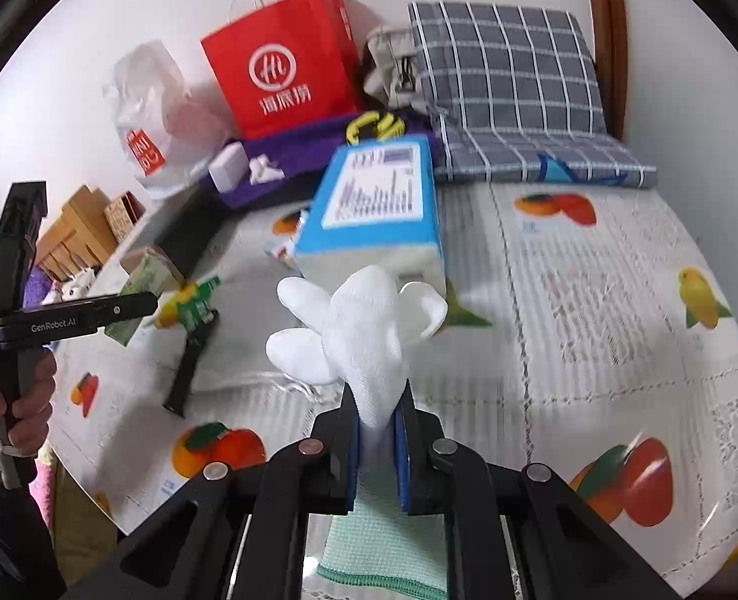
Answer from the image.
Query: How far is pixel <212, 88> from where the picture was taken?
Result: roughly 0.487 m
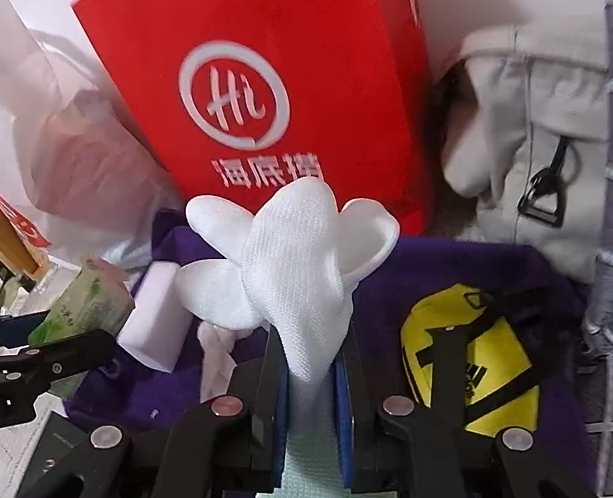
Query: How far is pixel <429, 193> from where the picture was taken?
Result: roughly 0.288 m
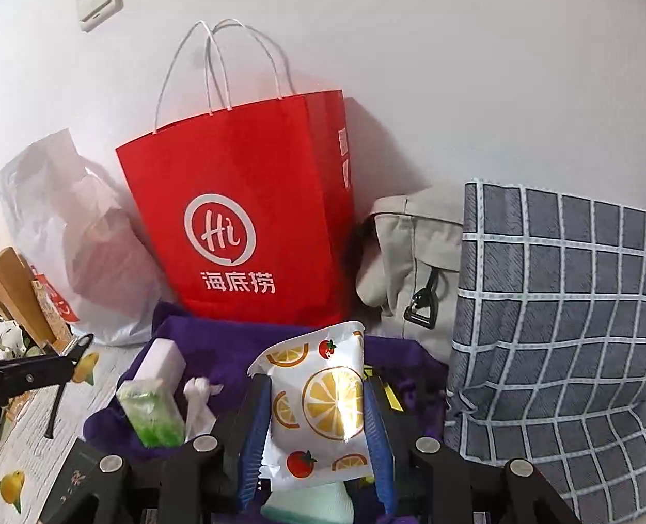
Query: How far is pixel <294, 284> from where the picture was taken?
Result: roughly 0.332 m
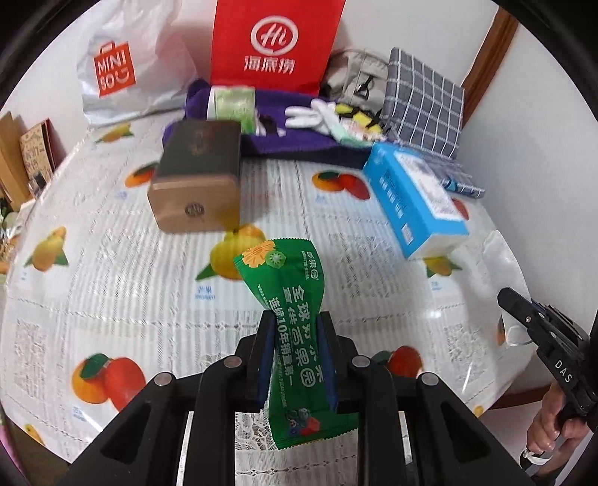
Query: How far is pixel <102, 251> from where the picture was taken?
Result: roughly 0.173 m
